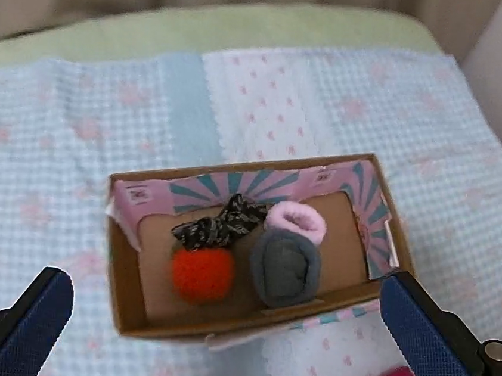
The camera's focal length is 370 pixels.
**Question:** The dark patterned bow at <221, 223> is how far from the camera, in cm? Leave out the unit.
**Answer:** 42.1

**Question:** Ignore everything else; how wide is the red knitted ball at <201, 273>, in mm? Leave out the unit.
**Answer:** 72

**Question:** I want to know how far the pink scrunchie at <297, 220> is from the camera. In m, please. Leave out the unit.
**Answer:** 0.443

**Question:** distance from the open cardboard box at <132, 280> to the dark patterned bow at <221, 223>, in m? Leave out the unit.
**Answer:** 0.121

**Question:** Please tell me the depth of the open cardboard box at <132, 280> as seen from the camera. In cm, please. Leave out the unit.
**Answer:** 39.1

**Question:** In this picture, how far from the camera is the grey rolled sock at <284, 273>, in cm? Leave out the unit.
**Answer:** 37.7

